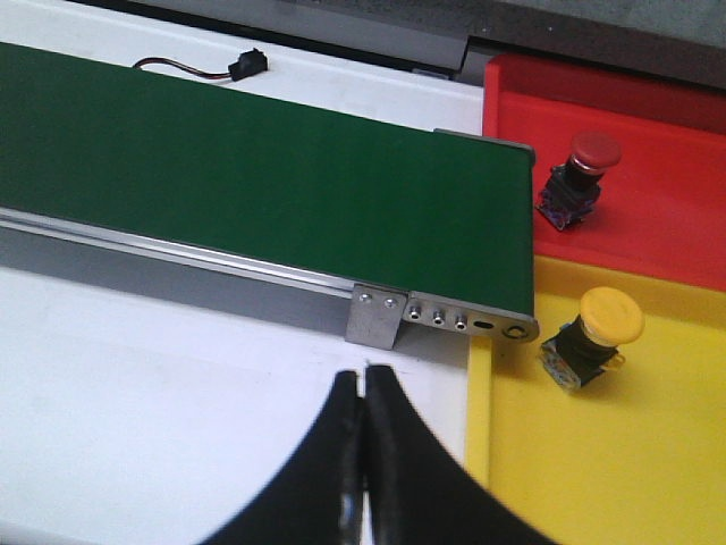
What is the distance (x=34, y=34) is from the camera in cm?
55.3

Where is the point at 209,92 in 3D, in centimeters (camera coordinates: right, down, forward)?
(-11.2, -12.5, 42.0)

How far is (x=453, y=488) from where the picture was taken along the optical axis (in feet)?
0.234

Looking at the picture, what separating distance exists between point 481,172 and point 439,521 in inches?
14.20

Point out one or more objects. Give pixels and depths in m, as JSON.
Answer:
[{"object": "yellow tray", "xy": [635, 455], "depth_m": 0.359}]

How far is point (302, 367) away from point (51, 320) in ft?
0.557

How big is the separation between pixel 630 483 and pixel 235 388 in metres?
0.253

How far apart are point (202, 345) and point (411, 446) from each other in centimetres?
31.8

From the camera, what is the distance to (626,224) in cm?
47.9

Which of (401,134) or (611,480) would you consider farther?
(401,134)

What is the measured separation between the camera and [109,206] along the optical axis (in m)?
0.348

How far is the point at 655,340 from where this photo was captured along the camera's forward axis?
41.3 centimetres

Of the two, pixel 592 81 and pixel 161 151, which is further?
pixel 592 81

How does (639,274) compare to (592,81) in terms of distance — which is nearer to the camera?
(639,274)

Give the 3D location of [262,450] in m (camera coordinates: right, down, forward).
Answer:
(-0.059, 0.116, 0.340)

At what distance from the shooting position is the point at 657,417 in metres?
0.376

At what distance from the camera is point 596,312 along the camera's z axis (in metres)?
0.331

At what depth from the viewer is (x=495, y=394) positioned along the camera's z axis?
37.5cm
